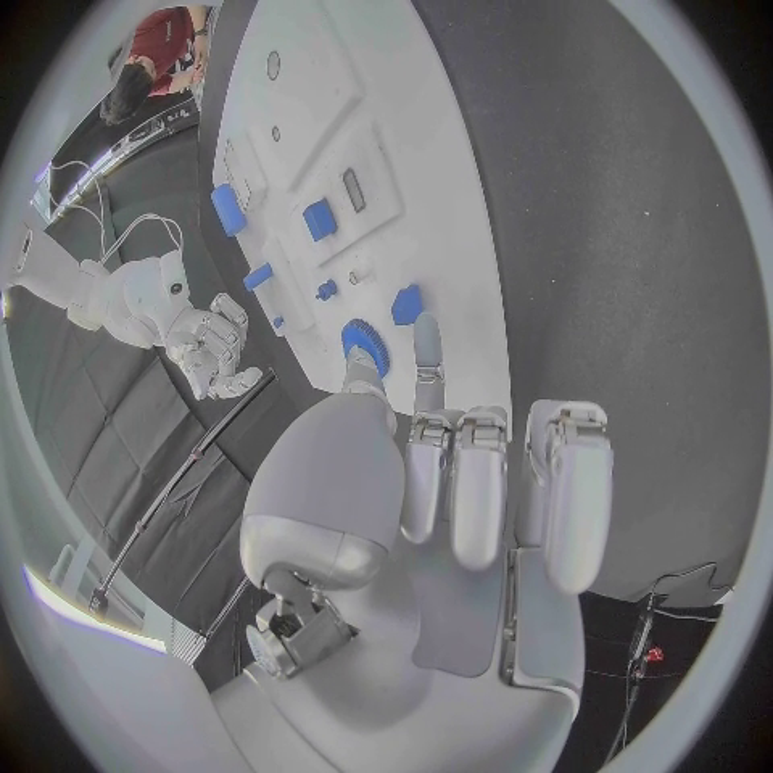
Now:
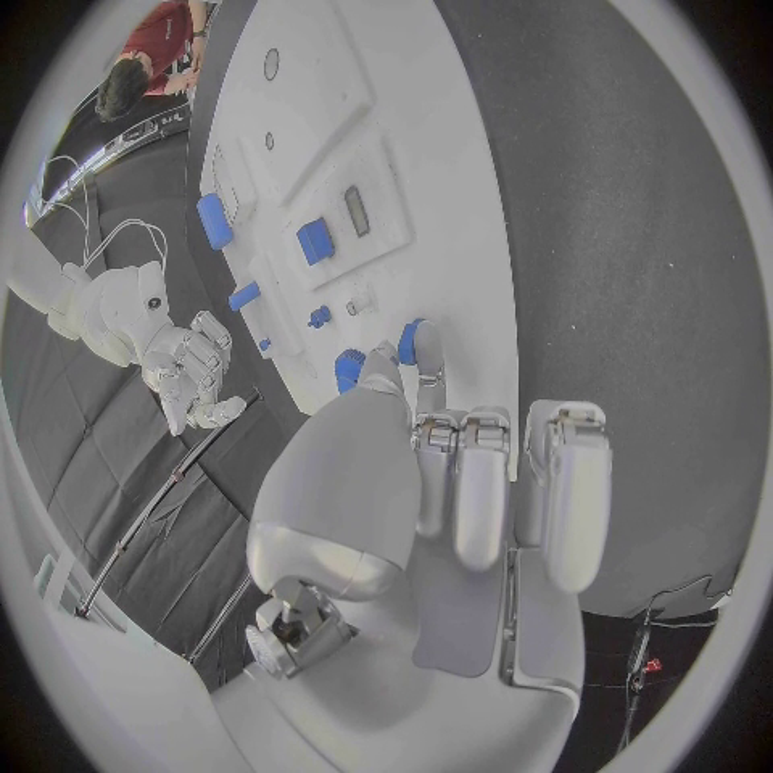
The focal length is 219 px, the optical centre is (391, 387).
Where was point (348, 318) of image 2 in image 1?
[351, 288]
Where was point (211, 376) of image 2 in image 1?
[230, 350]
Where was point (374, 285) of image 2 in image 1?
[373, 256]
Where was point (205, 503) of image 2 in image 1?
[223, 482]
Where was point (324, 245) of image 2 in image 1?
[327, 223]
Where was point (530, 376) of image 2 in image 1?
[518, 333]
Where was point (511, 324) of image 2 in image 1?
[494, 282]
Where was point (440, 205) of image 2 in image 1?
[424, 178]
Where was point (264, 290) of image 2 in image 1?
[276, 270]
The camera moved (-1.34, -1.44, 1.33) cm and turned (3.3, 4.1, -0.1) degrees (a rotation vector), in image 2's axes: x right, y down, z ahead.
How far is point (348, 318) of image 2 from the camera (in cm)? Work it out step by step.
Match in image 1: (351, 288)
Lens distortion: too large to triangulate
Estimated depth ≈ 18.3 cm
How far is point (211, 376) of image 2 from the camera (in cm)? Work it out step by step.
Match in image 1: (230, 350)
Lens distortion: too large to triangulate
Estimated depth ≈ 20.0 cm
